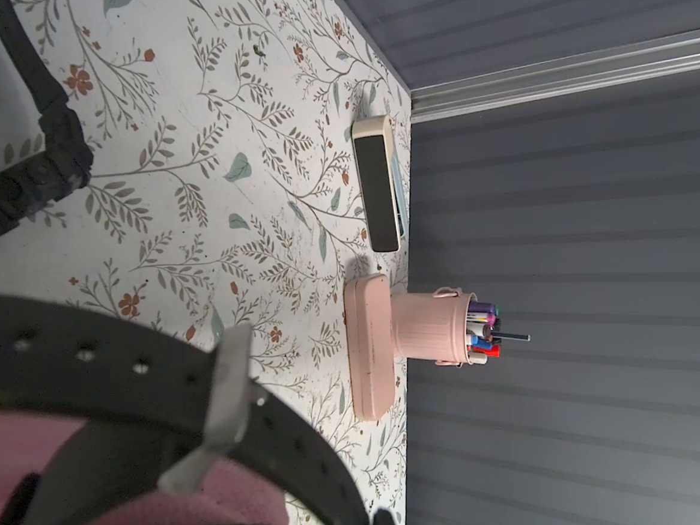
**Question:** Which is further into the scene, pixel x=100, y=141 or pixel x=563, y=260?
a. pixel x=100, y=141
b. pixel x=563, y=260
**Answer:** b.

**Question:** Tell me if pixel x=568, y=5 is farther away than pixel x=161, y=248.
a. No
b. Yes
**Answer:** b.

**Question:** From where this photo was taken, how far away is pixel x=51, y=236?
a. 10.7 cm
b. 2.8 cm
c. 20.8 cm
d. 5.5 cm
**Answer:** c.

